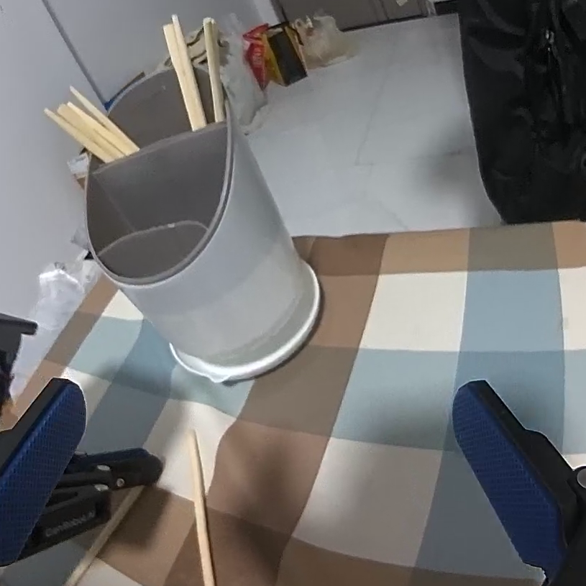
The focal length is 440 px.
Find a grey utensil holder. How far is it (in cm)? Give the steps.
Location: (185, 226)
Opposite edges: (107, 274), (269, 191)
Size in pixels = √((269 - 107)² + (274 - 191)²) = 182 px
Physical size ≈ 10.5 cm
Depth = focal length · physical size / size in pixels = 440 · 10.5 / 182 = 25.4 cm
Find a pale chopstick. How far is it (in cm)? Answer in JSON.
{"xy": [193, 444], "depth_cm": 25.9}
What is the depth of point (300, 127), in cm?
151.0
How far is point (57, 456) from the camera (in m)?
0.085
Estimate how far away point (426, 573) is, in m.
0.155
